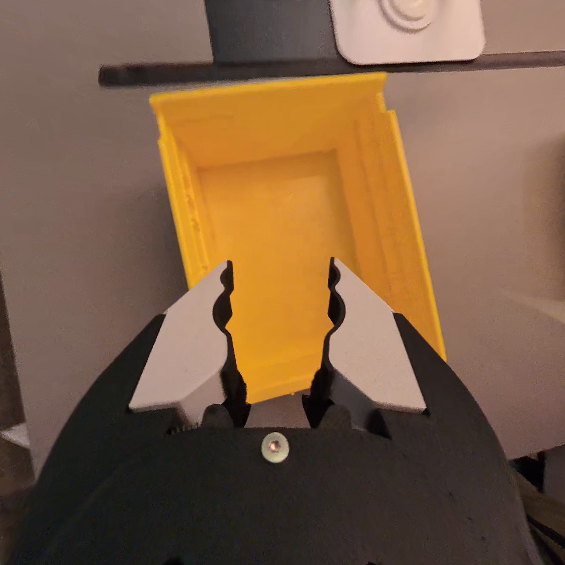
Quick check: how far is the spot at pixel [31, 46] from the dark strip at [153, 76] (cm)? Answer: 13.4 cm
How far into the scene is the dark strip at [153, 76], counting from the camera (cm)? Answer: 29.2 cm
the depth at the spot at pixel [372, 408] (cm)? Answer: 6.2 cm
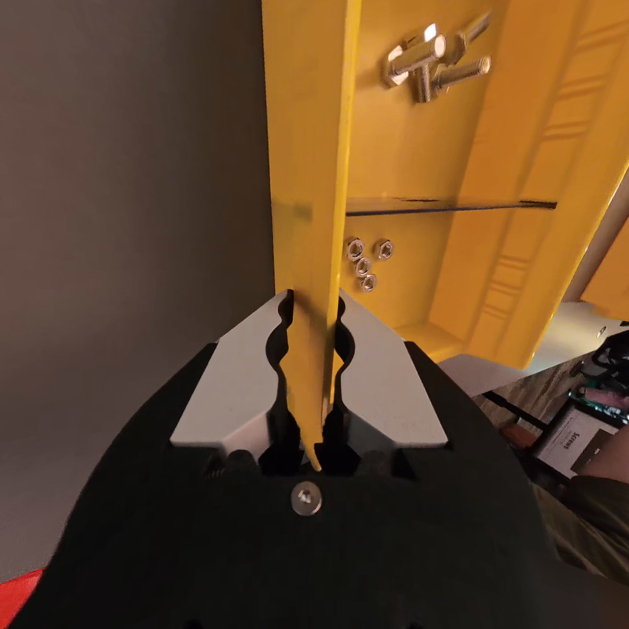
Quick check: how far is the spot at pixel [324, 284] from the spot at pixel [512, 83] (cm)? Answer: 23.5 cm
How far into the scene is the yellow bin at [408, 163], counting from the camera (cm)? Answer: 20.8 cm
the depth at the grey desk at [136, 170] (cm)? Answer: 13.7 cm
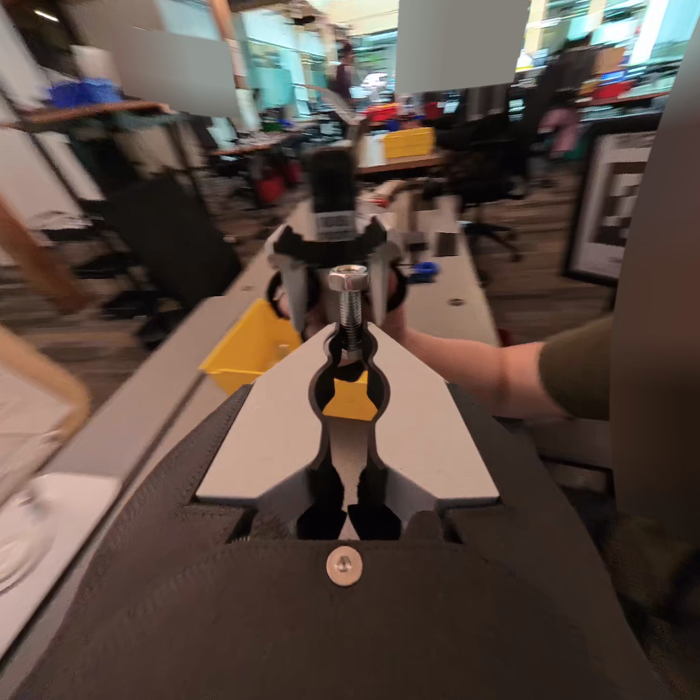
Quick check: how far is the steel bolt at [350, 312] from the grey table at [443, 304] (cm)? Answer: 63.0 cm
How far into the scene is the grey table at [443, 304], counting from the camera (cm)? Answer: 71.6 cm
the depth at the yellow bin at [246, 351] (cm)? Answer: 59.3 cm
